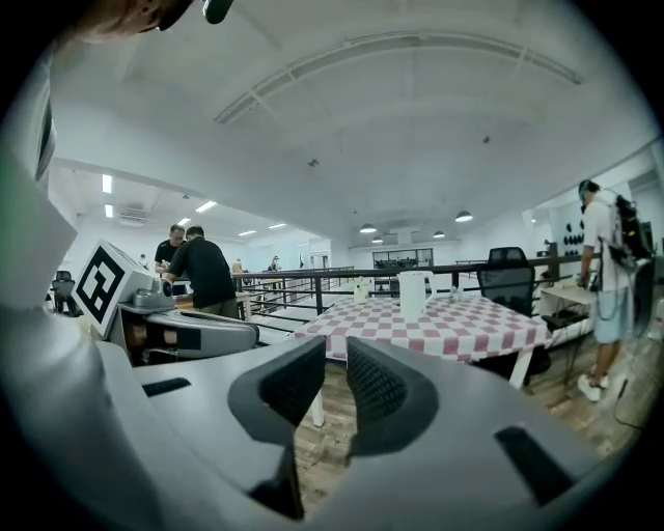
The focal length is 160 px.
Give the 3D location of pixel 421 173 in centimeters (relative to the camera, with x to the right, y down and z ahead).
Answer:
(240.4, -244.8, 360.3)

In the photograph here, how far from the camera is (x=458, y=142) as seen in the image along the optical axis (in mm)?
2313

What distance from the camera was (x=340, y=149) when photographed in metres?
2.902

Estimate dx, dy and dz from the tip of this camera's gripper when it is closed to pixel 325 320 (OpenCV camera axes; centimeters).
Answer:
(-4.1, 27.8, 75.7)

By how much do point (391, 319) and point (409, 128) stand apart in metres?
3.416

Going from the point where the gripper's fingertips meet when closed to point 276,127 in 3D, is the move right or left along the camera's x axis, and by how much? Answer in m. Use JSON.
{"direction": "left", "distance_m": 1.006}

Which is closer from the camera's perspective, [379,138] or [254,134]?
[254,134]

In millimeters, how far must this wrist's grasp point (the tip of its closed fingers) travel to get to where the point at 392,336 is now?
620

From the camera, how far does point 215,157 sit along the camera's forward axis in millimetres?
1840

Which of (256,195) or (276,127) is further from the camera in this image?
(256,195)

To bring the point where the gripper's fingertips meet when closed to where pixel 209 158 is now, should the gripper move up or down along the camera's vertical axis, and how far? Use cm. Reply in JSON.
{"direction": "up", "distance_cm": 167.6}

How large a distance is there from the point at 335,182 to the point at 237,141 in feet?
8.696

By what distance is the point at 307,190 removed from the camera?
13.002 ft

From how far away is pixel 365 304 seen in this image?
1174 mm

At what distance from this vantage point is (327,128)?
233.3 cm

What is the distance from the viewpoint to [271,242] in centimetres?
726.1

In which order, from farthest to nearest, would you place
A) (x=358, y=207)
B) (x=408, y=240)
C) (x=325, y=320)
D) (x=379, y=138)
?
(x=408, y=240)
(x=358, y=207)
(x=379, y=138)
(x=325, y=320)

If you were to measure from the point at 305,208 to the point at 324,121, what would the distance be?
233.0 cm

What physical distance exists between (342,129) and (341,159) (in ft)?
2.714

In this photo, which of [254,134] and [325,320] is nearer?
[325,320]

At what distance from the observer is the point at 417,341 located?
54.8 cm

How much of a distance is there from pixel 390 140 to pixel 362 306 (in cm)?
335.1

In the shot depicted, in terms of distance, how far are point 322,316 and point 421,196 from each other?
18.059 ft

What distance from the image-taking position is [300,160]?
3086mm

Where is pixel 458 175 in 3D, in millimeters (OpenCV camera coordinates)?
(3528, -2486, 3400)

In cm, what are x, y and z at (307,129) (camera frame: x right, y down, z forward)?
(-47.1, -244.1, 231.2)

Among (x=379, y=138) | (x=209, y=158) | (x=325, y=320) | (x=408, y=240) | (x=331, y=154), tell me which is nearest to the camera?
(x=325, y=320)
